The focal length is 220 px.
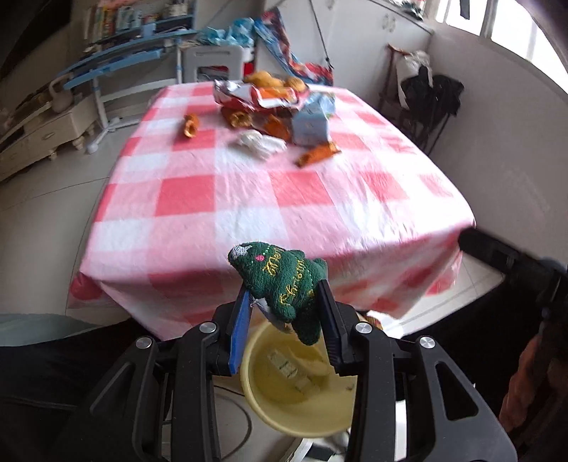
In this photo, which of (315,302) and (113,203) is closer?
(315,302)

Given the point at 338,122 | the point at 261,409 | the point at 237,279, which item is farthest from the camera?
the point at 338,122

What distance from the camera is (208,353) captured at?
0.222 feet

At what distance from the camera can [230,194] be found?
7.75 inches

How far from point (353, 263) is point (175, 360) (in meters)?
0.165

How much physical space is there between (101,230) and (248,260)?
0.150 metres

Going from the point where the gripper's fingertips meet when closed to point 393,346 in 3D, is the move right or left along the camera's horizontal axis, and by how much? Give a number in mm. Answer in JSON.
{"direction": "right", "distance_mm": 43}

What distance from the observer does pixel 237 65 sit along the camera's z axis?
89.8cm

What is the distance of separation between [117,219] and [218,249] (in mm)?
106

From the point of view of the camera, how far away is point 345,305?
95 mm

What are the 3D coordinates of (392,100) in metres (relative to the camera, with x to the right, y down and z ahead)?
(0.732, -0.869, 1.137)

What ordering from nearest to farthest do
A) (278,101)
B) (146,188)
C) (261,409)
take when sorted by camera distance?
(146,188)
(261,409)
(278,101)

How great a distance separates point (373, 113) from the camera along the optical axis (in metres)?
0.422

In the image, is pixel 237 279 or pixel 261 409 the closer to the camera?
pixel 237 279

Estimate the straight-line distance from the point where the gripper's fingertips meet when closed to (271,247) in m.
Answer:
0.030

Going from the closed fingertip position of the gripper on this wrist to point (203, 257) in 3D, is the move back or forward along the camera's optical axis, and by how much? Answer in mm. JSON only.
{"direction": "forward", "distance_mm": 22}

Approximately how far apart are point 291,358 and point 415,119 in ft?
4.401

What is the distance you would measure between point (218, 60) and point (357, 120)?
3.212 feet

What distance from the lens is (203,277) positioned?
149 mm

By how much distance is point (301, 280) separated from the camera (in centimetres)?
10.8

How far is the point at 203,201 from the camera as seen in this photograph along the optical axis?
0.187 meters

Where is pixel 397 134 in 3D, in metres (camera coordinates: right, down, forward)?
(0.231, -0.195, 0.366)

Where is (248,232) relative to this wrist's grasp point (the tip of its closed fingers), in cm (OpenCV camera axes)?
(-2.7, -3.4, 4.2)

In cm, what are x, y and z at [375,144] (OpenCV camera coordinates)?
(15.1, -14.0, 31.4)

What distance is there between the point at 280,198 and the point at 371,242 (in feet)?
0.306

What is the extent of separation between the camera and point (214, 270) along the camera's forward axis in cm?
15.1

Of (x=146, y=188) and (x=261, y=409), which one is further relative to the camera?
(x=261, y=409)
